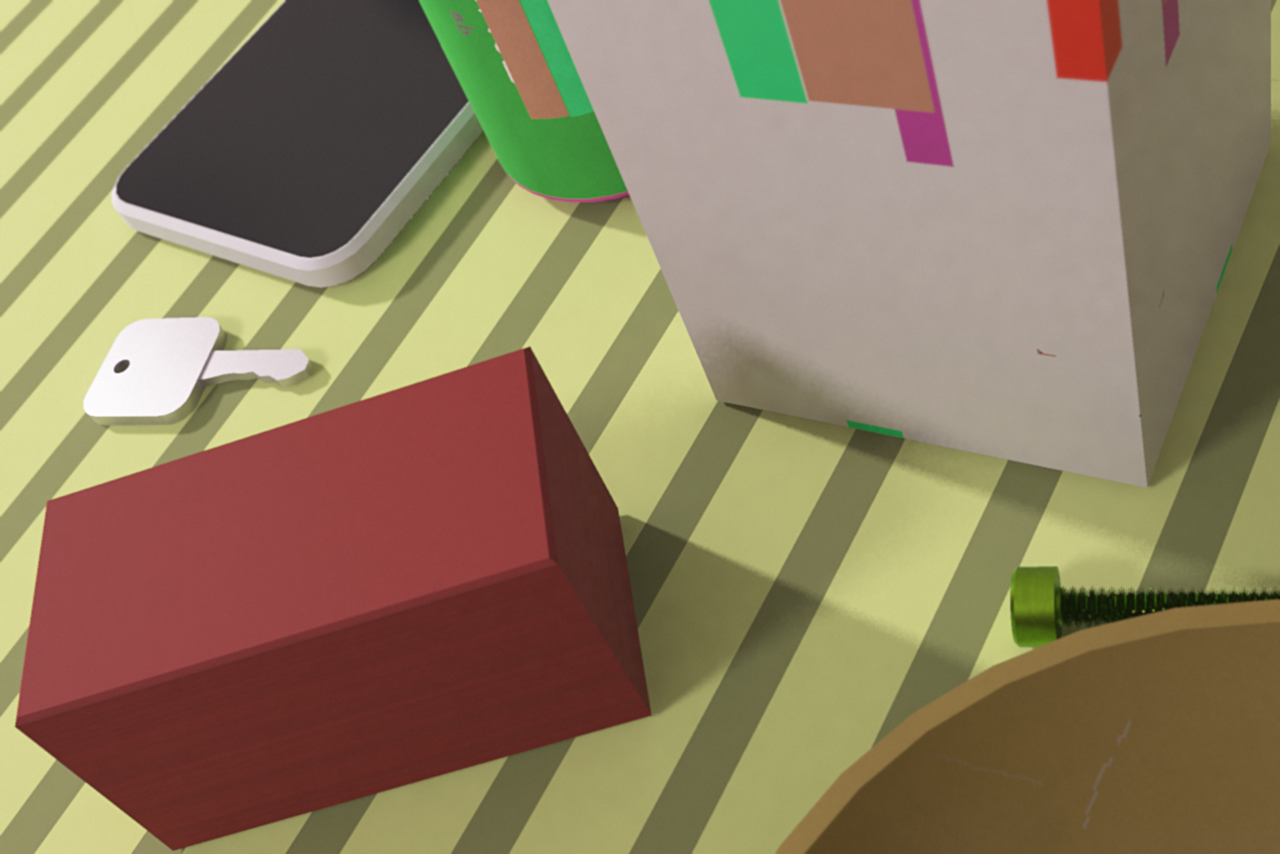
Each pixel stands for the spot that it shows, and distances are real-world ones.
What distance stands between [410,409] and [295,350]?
8.6 cm

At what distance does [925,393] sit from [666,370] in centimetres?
5.5

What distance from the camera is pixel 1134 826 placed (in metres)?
0.19

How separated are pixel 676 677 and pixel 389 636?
4.9 centimetres

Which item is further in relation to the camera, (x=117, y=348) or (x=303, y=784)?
(x=117, y=348)

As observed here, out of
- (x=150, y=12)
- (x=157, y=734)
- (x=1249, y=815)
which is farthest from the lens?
(x=150, y=12)

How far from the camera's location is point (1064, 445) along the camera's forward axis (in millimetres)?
236

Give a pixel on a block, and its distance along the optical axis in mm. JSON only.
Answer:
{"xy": [334, 608], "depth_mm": 211}

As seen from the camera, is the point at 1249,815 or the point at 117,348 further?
the point at 117,348

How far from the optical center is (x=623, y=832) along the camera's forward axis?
0.23 m

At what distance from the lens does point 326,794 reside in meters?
0.24

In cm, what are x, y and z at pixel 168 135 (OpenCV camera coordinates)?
(-10.6, -6.6, 35.8)

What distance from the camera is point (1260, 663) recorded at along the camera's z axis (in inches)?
7.40

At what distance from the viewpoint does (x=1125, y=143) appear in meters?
0.19

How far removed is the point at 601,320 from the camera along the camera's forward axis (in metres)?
0.29

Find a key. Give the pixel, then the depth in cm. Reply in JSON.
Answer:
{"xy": [178, 370], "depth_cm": 31.4}

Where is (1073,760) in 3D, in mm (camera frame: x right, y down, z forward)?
(53, 41, 194)

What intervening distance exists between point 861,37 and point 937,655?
91 millimetres

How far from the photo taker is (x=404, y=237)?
0.32 m
